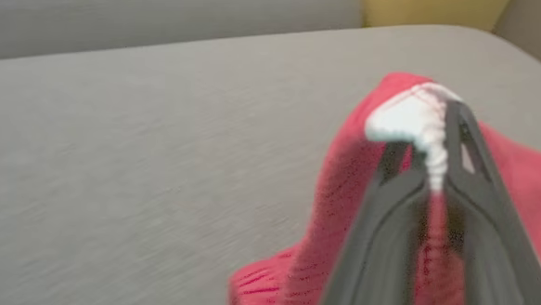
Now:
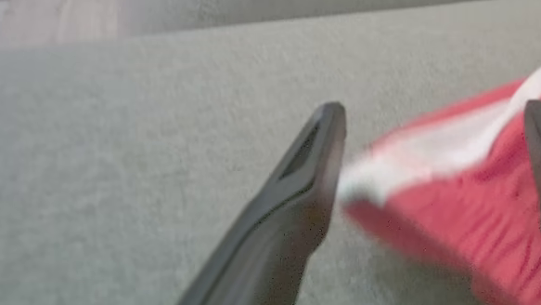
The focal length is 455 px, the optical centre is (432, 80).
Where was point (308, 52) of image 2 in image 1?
out of view
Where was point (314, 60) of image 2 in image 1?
out of view
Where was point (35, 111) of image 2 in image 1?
out of view
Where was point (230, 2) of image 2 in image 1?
out of view
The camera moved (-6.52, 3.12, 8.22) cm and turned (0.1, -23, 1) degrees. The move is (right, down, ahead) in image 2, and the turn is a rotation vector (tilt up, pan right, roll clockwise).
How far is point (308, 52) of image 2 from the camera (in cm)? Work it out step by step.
Same point in image 1: out of view, so can't triangulate
Depth ≈ 22.1 cm
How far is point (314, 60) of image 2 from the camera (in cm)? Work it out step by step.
Same point in image 1: out of view, so can't triangulate
Depth ≈ 21.4 cm
